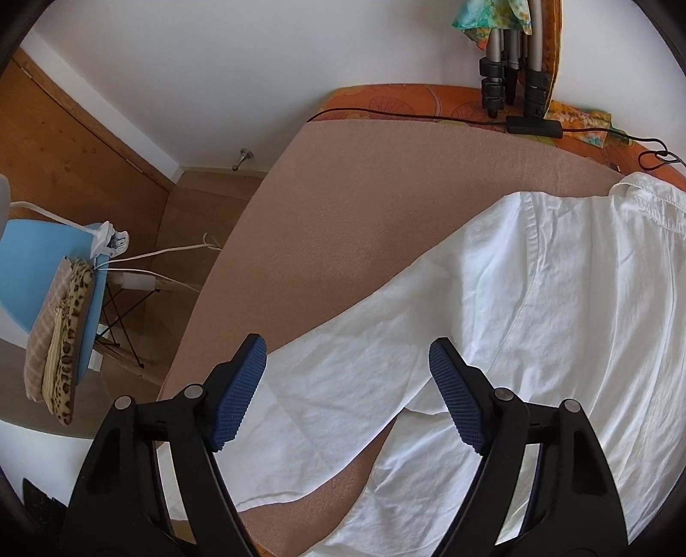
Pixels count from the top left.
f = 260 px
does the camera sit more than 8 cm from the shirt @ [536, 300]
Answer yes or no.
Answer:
yes
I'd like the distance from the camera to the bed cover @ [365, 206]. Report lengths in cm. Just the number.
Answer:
24.7
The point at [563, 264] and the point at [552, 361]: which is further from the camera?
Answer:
point at [563, 264]
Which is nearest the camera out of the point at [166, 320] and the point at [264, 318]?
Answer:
point at [264, 318]
